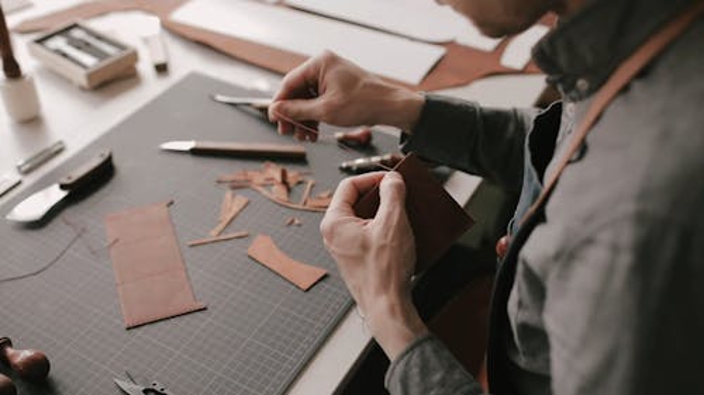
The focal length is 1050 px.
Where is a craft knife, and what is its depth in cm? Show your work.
Pixel: (237, 149)
Edge pixels: (159, 145), (304, 152)
Apparent size = sqrt((304 - 159)^2 + (152 - 145)^2) = 145 px
Real size ≈ 16.5 cm
Depth = focal length * real size / apparent size = 1050 * 16.5 / 145 = 119.5 cm
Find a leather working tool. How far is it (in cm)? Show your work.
Pixel: (62, 189)
Edge pixels: (10, 219), (111, 158)
Apparent size = sqrt((111 - 10)^2 + (219 - 158)^2) = 118 px
Real size ≈ 12.8 cm
Depth = focal length * real size / apparent size = 1050 * 12.8 / 118 = 113.9 cm
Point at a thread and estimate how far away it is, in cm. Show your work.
Pixel: (325, 138)
Edge pixels: (272, 111), (392, 170)
Apparent size = sqrt((392 - 272)^2 + (170 - 111)^2) = 134 px
Real size ≈ 14.8 cm
Depth = focal length * real size / apparent size = 1050 * 14.8 / 134 = 116.0 cm
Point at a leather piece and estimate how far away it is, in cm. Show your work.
Pixel: (148, 266)
Edge pixels: (133, 208), (162, 318)
Apparent size = sqrt((162 - 133)^2 + (318 - 208)^2) = 114 px
Real size ≈ 11.5 cm
Depth = focal length * real size / apparent size = 1050 * 11.5 / 114 = 105.9 cm
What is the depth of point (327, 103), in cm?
113.5
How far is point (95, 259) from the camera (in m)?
1.075
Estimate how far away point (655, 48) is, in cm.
80.7
